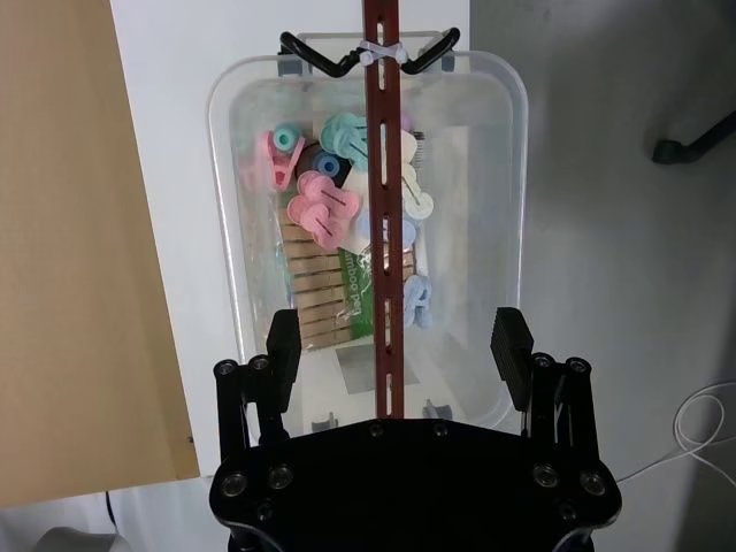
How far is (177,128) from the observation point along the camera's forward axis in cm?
39.5

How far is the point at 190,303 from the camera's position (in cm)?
45.3

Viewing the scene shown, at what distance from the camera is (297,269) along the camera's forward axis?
15.88 inches

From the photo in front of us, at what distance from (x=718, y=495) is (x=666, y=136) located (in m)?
1.121

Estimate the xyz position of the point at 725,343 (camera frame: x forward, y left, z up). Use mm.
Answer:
(1265, -1017, -189)

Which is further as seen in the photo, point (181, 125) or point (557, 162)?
point (557, 162)

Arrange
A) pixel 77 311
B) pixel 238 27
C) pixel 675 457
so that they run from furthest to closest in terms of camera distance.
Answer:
pixel 675 457 > pixel 77 311 > pixel 238 27

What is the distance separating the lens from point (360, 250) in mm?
416

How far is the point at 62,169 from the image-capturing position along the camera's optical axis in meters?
0.418

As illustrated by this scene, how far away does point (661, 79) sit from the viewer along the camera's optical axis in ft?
3.559

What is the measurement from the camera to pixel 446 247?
0.448 m

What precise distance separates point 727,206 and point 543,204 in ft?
1.728

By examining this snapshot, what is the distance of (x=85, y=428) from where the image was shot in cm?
49.1

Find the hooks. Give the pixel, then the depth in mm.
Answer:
[312, 52], 241 mm

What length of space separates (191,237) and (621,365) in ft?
4.039

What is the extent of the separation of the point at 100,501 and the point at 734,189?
1562 mm

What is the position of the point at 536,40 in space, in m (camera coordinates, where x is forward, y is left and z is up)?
(1.013, -0.386, 0.534)

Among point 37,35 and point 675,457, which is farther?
point 675,457
